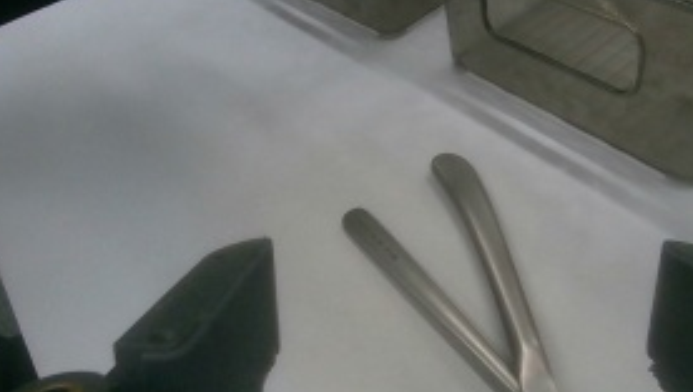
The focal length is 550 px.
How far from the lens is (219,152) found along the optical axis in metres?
0.30

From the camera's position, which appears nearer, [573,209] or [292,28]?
[573,209]

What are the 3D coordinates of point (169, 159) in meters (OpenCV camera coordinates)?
(-0.093, -0.019, 0.306)

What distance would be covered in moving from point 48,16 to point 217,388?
475mm

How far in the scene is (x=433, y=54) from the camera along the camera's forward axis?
1.043ft

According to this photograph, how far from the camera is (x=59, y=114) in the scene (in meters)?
0.36

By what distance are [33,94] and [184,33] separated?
0.340 ft

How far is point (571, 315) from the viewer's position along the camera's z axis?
0.612ft

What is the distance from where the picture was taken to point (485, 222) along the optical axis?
0.722 ft

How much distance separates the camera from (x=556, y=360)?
0.580 feet

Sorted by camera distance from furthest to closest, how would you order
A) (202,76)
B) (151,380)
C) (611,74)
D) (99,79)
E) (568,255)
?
(99,79) → (202,76) → (611,74) → (568,255) → (151,380)

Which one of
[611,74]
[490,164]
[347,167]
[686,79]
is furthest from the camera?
[347,167]

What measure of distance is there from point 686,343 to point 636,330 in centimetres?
10.7

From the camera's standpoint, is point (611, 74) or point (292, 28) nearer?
point (611, 74)

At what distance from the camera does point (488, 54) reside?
270 millimetres

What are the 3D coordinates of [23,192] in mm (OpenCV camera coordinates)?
(-172, -1, 316)

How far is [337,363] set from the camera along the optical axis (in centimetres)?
19.8

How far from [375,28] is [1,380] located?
289mm

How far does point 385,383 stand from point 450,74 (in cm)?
18.0

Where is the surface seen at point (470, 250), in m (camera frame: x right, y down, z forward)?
(0.051, 0.022, 0.218)

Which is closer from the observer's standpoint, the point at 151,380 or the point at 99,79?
the point at 151,380

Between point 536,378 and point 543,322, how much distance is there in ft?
0.09

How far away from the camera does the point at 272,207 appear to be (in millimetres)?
263
